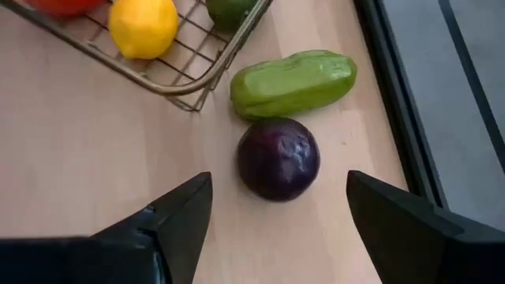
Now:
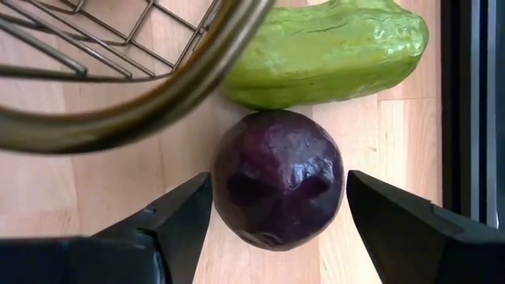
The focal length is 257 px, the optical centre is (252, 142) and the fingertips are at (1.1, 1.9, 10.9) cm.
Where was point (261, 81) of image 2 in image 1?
[259, 99]
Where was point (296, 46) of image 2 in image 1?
[276, 78]
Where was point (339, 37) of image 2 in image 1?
[300, 71]
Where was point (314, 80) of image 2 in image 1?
[290, 96]
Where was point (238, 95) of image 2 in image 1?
[247, 110]
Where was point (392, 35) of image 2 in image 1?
[330, 67]
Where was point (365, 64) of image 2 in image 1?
[319, 84]
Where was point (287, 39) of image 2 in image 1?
[270, 75]
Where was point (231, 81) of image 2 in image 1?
[242, 101]
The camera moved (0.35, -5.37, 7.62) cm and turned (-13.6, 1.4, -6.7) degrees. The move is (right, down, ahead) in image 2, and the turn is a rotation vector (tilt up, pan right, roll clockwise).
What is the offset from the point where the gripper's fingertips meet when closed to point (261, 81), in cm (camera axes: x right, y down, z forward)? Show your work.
Same point in image 1: (259, 99)
Lens distortion: small
Without the rotation = (259, 99) rotated by (13.6, -1.4, 6.7) degrees = (262, 33)
Parallax in y = 33 - 81 = -48 px
Pixels from centre = 33 - 142 = -109 px
Depth = (focal length * move down - pixels from centre * move ahead) / parallax = (257 * (-5.37) - (-109) * 7.62) / (-48) = (-1380.09 - (-830.58)) / (-48) = -549.51 / (-48) = 11.4 cm
Right of the camera = (x - centre x) * depth / focal length = (261 - 252) * 11.4 / 257 = 0.4 cm
Down from the camera = (y - centre y) * depth / focal length = (81 - 142) * 11.4 / 257 = -2.7 cm
From the fingertips = (right, down, depth) - fingertips = (0.4, -2.7, 11.4) - (1.1, 1.9, 10.9) = (-0.7, -4.6, 0.5) cm
If I closed now, would that point be between the fingertips? no
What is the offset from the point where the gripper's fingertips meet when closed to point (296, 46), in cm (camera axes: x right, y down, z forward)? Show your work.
Same point in image 1: (276, 78)
Lens distortion: small
Without the rotation = (276, 78) rotated by (13.6, -1.4, 6.7) degrees = (283, 11)
Parallax in y = 11 - 46 = -35 px
Pixels from centre = 11 - 142 = -131 px
Depth = (focal length * move down - pixels from centre * move ahead) / parallax = (257 * (-5.37) - (-131) * 7.62) / (-35) = (-1380.09 - (-998.22)) / (-35) = -381.87 / (-35) = 10.9 cm
Right of the camera = (x - centre x) * depth / focal length = (296 - 252) * 10.9 / 257 = 1.9 cm
Down from the camera = (y - centre y) * depth / focal length = (46 - 142) * 10.9 / 257 = -4.1 cm
From the fingertips = (right, down, depth) - fingertips = (1.9, -4.1, 10.9) - (1.1, 1.9, 10.9) = (0.8, -6.0, 0.0) cm
If I closed now, would that point be between the fingertips? no
